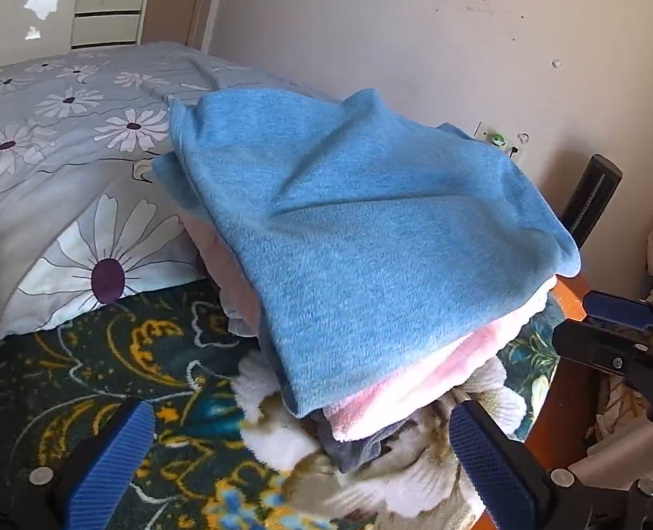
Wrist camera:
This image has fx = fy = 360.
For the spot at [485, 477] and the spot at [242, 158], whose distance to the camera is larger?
the spot at [242, 158]
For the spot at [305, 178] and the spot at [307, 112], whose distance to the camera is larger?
the spot at [307, 112]
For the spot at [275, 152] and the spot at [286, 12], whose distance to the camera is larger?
the spot at [286, 12]
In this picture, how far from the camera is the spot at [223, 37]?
approximately 101.9 in
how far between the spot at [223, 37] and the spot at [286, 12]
approximately 33.0 in
